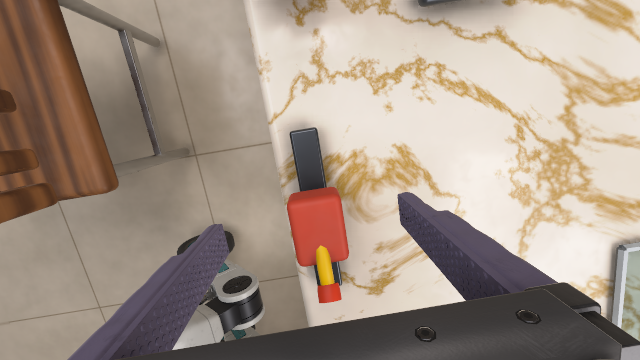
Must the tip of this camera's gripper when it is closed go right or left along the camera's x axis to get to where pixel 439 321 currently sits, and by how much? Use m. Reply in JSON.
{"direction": "right", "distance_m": 0.035}

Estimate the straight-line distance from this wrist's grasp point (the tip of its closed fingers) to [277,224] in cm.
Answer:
101.1

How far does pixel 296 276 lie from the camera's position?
4.089 ft

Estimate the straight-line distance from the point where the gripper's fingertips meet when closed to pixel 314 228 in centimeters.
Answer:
9.8

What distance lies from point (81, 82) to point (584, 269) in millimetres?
978

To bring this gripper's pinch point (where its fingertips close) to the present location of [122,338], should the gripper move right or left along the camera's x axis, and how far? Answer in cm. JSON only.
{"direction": "left", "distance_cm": 6.3}

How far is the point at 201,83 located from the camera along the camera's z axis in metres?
1.05

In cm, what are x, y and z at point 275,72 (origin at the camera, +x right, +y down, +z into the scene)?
(-5.4, -13.1, 34.0)

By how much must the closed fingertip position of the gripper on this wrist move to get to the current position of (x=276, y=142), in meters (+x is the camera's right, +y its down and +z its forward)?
(-0.051, -0.081, 0.154)

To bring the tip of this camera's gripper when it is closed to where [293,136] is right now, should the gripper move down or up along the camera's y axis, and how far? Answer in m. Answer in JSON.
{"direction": "up", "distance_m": 0.085}

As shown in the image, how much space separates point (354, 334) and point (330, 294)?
0.830ft

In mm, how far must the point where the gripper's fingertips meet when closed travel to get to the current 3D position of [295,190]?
171

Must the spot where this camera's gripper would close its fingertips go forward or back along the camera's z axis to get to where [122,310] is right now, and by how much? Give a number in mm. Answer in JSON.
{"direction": "back", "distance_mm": 92}

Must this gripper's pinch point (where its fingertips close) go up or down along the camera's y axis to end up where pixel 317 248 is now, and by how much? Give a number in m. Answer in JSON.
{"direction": "down", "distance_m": 0.043}

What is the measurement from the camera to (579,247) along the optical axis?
403 mm

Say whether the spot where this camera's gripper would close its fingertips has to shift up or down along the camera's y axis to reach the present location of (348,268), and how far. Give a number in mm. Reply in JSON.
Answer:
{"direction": "down", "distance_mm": 95}

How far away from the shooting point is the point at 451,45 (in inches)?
13.31

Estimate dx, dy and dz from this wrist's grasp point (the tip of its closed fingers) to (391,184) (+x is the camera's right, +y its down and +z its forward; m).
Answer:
(0.102, -0.026, 0.169)

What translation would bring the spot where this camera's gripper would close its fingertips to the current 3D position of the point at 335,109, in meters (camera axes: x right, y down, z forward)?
(0.025, -0.121, 0.146)

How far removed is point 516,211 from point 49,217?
1.60 metres
